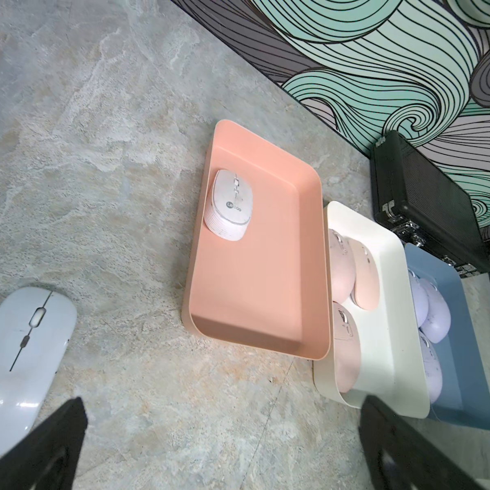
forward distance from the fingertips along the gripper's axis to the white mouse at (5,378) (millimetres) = 71
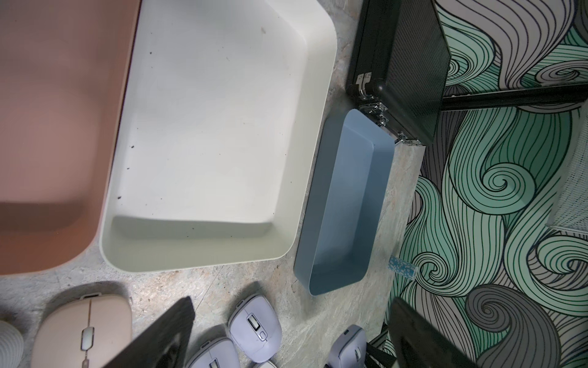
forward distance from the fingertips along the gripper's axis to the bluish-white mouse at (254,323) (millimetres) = 96
